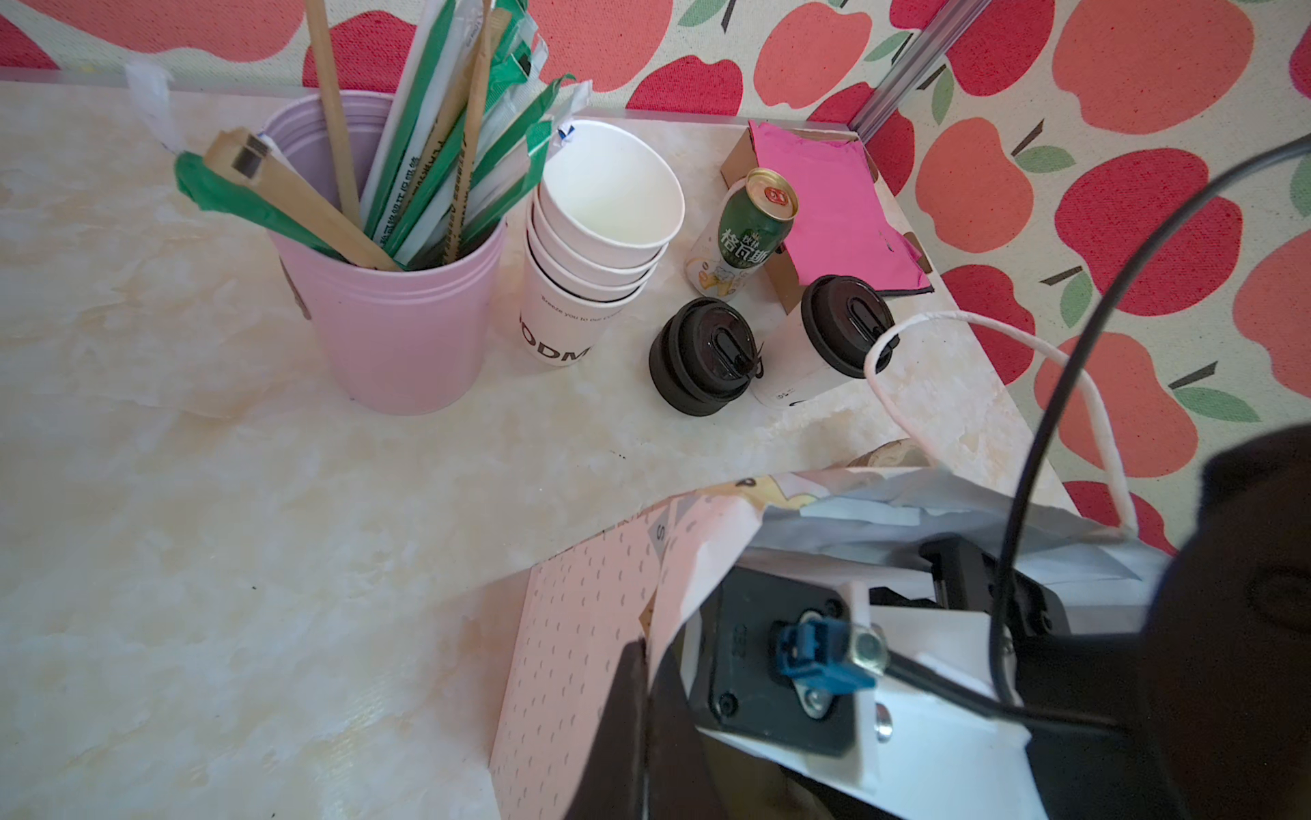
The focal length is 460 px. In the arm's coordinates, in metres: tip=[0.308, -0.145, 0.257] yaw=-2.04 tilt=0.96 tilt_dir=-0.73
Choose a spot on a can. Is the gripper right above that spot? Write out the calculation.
Can: at (739, 240)
Going straight down, the gripper lands at: (508, 648)
Error right in the picture ≈ 0.155 m
Error up in the picture ≈ 0.306 m
Picture right, in the arm's axes = (cos(yaw), sin(yaw)) = (cos(-2.04), sin(-2.04)) = (-0.452, -0.892)
Picture up, in the arm's axes = (-sin(yaw), cos(yaw)) = (0.892, -0.452)
Move = error right * picture right + error up * picture up = 0.155 * (-0.452, -0.892) + 0.306 * (0.892, -0.452) = (0.203, -0.277) m
Target = tip + move = (0.308, -0.145) + (0.203, -0.277) = (0.511, -0.422) m
Distance to move = sqrt(0.203^2 + (-0.277)^2) = 0.343 m
Lined up (within 0.02 m)? 0.343 >= 0.02, so no
